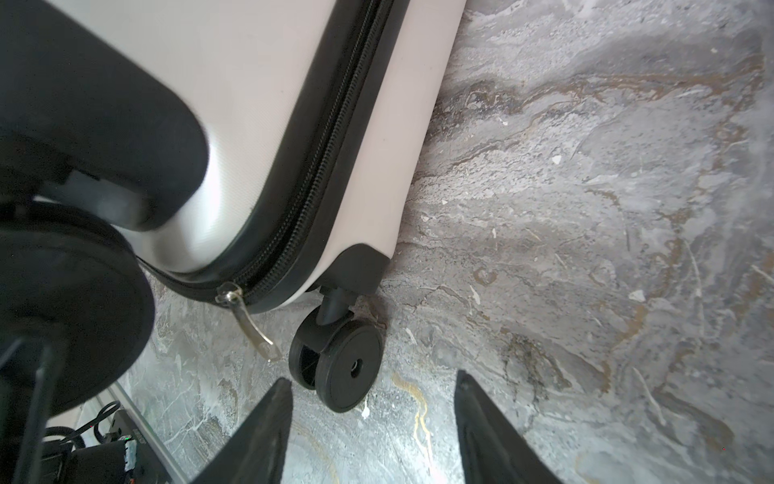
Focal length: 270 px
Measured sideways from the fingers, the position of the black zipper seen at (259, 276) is 5 cm left.
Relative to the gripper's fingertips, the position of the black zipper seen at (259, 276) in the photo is higher.
